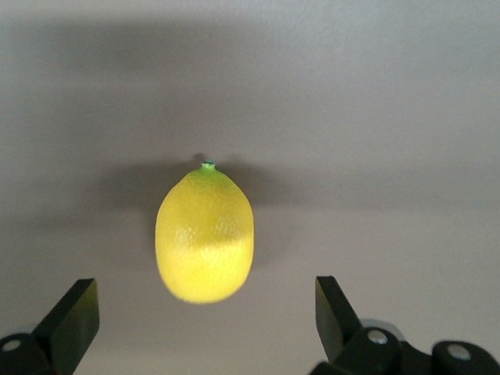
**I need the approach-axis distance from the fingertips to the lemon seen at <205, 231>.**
The gripper's remaining advance to be level with the lemon seen at <205, 231> is 40 mm.

